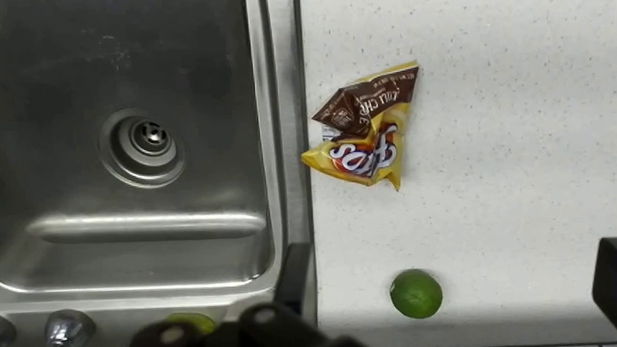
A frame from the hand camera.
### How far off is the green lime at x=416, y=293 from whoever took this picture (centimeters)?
64.3

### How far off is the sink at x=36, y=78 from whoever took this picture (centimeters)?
63.9

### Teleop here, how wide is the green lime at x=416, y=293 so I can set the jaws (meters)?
0.067

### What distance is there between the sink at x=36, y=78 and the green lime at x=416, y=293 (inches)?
21.0

